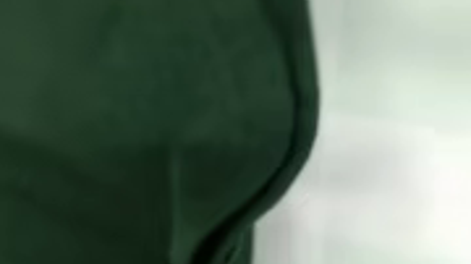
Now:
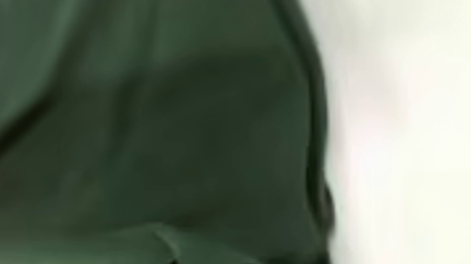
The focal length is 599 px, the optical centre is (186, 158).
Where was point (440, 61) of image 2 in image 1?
[369, 131]
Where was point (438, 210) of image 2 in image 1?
[334, 250]
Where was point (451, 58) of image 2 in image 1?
[380, 132]
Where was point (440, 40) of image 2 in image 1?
[374, 112]
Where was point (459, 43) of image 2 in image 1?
[392, 120]
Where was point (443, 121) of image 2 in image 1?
[358, 183]
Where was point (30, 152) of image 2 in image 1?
out of view
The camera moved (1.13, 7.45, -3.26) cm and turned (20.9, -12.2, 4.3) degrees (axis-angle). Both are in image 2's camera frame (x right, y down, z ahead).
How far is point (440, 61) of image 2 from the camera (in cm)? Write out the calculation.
In image 1: (369, 131)
Lens distortion: small
Corrected for the turn = (369, 131) rotated by (-20.9, 12.2, -4.3) degrees = (542, 344)
Shift in y = 344 − 61 = 283 px
Pixels from centre = 344 − 158 = 186 px
Depth = (focal length × move down − pixels from centre × move ahead) ÷ shift = (599 × 7.45 − 186 × (-3.26)) ÷ 283 = (4462.55 − (-606.36)) ÷ 283 = 5068.91 ÷ 283 = 17.9 cm
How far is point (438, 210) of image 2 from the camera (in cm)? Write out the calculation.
In image 1: (334, 250)
Lens distortion: small
Corrected for the turn = (334, 250) rotated by (-20.9, 12.2, -4.3) degrees = (531, 500)
Shift in y = 500 − 210 = 290 px
Pixels from centre = 500 − 158 = 342 px
Depth = (focal length × move down − pixels from centre × move ahead) ÷ shift = (599 × 7.45 − 342 × (-3.26)) ÷ 290 = (4462.55 − (-1114.92)) ÷ 290 = 5577.47 ÷ 290 = 19.2 cm
